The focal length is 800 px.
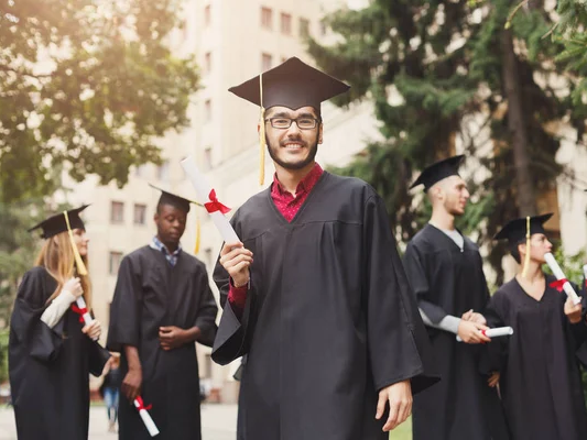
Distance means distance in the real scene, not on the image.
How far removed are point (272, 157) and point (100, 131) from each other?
35.0 feet

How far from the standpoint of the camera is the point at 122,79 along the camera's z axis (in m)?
12.9

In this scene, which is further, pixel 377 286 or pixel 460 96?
pixel 460 96

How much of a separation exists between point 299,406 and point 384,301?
56 cm

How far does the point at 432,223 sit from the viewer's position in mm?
6196

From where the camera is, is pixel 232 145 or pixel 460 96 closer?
pixel 460 96

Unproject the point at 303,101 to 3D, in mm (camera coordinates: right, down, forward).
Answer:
(45, -537, 3607)

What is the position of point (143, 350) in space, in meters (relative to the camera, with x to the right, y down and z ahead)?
(-1.21, 1.05, 6.44)

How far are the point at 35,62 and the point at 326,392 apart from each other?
9.65 meters

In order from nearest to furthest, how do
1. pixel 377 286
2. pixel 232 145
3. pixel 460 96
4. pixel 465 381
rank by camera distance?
pixel 377 286
pixel 465 381
pixel 460 96
pixel 232 145

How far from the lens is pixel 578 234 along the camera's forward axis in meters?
18.3

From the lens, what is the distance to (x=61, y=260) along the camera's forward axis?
21.2ft

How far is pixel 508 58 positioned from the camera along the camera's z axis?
13299 mm

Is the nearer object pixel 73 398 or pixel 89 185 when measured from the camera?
pixel 73 398

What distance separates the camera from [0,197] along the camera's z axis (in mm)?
14658

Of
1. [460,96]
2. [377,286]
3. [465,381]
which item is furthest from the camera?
[460,96]

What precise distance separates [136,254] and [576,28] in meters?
3.80

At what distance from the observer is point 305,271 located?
11.1ft

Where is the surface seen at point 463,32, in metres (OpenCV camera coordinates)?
(3.09, -3.42, 14.48)

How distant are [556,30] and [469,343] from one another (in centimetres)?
232

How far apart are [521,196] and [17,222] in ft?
95.7

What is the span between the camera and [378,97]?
1384 centimetres

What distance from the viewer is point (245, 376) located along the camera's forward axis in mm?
3510
